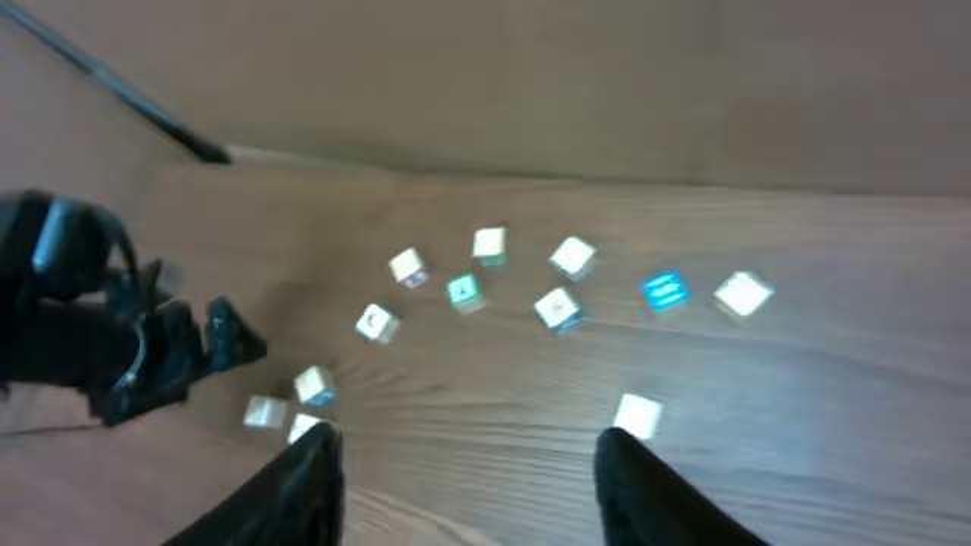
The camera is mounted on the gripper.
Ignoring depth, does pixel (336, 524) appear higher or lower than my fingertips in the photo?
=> lower
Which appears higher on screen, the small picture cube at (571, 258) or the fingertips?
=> the small picture cube at (571, 258)
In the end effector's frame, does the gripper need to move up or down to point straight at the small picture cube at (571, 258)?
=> down
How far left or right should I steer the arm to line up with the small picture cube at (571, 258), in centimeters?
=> 9 cm to the right
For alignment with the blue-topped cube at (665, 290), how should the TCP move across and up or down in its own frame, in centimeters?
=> 16 cm to the right; 13 cm down
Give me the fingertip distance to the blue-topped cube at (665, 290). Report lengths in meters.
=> ~0.39 m
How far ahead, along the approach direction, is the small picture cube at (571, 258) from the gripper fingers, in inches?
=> ~15 in
